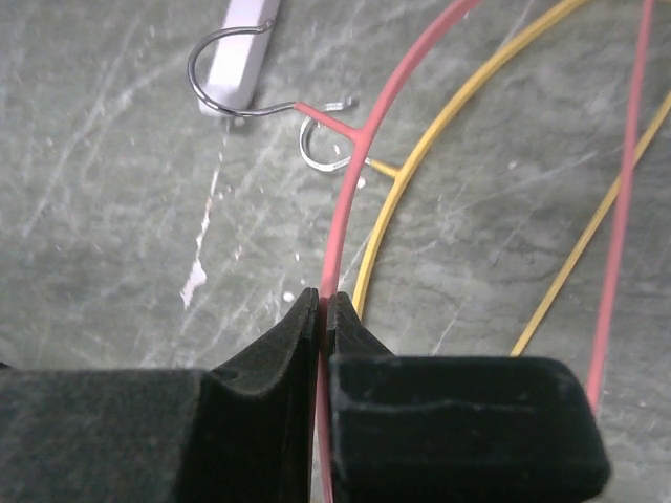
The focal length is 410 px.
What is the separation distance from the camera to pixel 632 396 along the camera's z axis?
225 mm

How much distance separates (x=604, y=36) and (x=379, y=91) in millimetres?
139

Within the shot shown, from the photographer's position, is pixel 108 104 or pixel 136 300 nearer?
pixel 136 300

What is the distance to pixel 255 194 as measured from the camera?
0.31 metres

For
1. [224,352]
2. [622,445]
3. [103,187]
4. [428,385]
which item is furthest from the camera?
[103,187]

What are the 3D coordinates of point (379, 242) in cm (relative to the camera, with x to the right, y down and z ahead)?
(2.3, -0.4, 27.3)

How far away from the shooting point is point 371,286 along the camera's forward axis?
0.908 feet

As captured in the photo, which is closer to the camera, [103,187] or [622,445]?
[622,445]

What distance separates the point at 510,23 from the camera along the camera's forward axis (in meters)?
0.26

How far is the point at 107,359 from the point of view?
0.34m

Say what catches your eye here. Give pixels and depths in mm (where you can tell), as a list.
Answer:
- table (105, 156): 361 mm
- pink hanger (349, 177)
- yellow hanger (404, 173)

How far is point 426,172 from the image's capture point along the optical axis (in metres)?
0.27

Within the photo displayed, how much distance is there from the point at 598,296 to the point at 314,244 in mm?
179

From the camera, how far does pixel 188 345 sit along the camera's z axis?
318mm

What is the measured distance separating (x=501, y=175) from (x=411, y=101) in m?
0.08

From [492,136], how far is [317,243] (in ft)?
0.44

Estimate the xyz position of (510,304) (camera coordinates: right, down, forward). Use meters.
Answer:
(0.101, 0.034, 0.249)

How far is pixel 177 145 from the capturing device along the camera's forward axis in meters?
0.34
